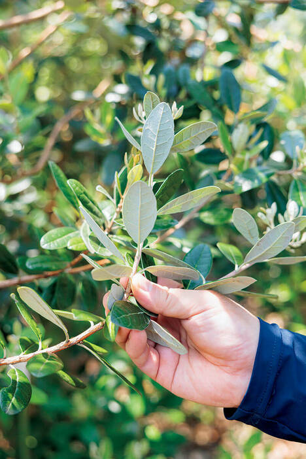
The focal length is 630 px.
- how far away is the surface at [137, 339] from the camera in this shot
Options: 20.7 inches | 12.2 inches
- 20.7 inches
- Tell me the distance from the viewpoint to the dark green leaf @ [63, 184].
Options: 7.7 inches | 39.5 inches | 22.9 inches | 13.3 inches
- 22.9 inches
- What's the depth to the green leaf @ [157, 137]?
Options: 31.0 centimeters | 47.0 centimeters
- 47.0 centimeters
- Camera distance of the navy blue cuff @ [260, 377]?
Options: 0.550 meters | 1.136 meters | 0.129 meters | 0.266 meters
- 0.550 meters
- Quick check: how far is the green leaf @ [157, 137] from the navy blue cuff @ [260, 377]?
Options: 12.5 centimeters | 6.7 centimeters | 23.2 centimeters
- 23.2 centimeters
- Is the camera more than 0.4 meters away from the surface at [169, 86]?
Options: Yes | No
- Yes
